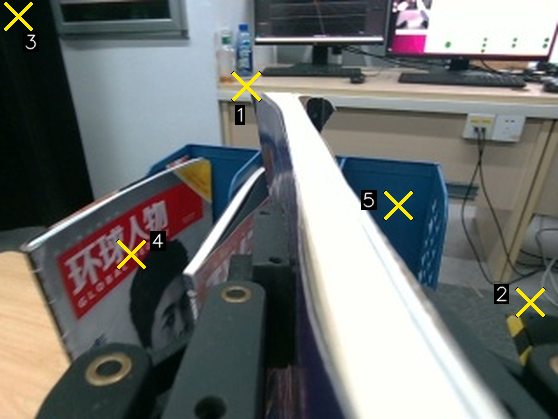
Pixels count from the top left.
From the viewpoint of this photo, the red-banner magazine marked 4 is 0.3m away.
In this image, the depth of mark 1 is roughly 1.5m.
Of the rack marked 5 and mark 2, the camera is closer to the rack marked 5.
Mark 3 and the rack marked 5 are 1.6m apart.
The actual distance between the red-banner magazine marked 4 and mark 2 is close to 1.6m.
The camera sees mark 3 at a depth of 1.3m.
